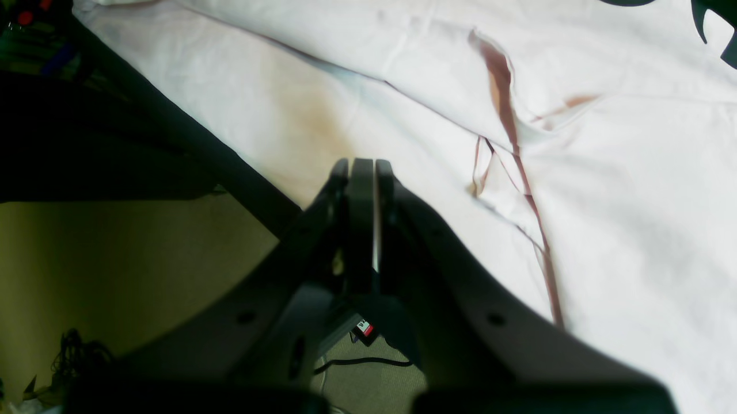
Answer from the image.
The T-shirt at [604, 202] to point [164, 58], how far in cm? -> 35.3 cm
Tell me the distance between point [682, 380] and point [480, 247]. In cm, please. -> 11.8 cm
